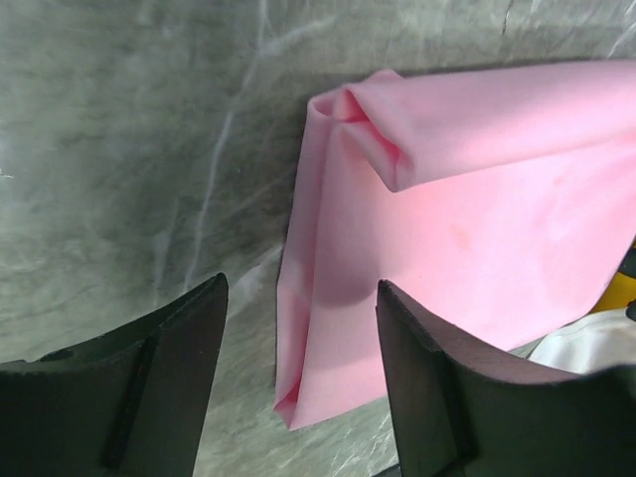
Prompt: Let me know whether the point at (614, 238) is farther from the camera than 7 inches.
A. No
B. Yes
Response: B

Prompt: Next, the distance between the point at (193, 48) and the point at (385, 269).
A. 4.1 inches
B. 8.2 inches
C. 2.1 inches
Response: A

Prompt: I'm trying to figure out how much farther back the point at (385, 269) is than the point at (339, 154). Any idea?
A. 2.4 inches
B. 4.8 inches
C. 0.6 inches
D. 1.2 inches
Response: D

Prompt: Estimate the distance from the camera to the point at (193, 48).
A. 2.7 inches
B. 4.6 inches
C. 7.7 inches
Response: B

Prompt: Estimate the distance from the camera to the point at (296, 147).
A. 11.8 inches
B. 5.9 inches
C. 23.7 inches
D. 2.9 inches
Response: B

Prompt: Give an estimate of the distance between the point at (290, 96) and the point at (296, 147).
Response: 0.8 inches

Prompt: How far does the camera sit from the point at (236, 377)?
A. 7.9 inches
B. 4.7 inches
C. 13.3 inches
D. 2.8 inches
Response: A

